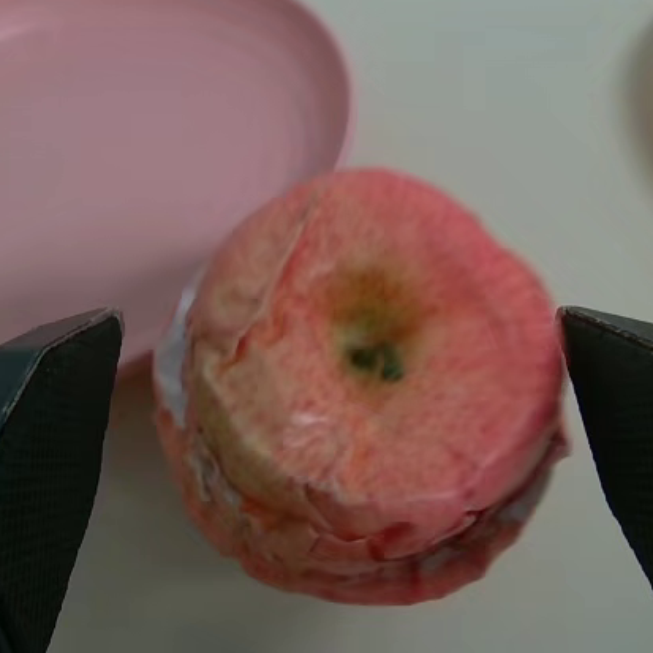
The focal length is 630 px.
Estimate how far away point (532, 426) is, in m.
0.08
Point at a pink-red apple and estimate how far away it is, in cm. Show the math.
Location: (358, 369)
Opposite edges: (204, 272), (524, 520)
Size in pixels = √((524 − 204)² + (520 − 272)²) = 405 px
Real size ≈ 5.8 cm
Depth = focal length × real size ÷ size in pixels = 630 × 5.8 ÷ 405 = 9.0 cm
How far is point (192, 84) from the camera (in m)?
0.23
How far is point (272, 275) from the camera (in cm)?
9.1
